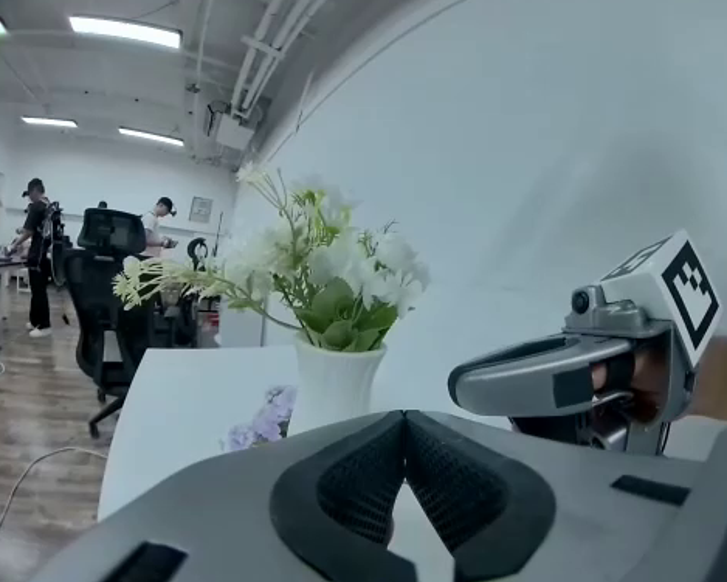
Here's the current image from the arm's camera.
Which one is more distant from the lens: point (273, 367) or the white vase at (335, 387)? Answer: That would be point (273, 367).
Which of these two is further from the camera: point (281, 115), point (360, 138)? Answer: Point (281, 115), by depth.
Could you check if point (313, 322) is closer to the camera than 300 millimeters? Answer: yes
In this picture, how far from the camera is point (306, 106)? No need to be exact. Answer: Maybe 1690 millimeters.
